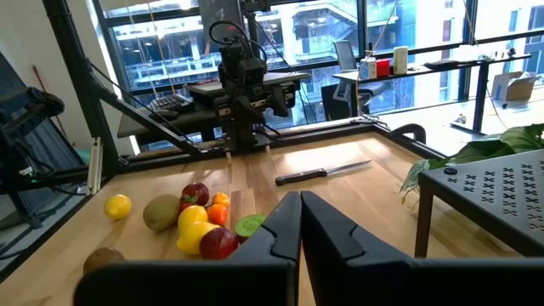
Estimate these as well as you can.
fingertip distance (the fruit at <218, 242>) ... 25.8 centimetres
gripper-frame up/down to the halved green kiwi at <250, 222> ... down by 16.8 centimetres
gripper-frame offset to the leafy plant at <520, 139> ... right by 23.4 centimetres / down by 2.8 centimetres / forward by 16.7 centimetres
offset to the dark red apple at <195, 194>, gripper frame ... left by 15.4 centimetres / down by 17.9 centimetres / forward by 32.8 centimetres
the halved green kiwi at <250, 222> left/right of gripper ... left
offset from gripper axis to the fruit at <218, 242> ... left by 8.4 centimetres / down by 16.5 centimetres
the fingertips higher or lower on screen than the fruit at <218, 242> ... higher
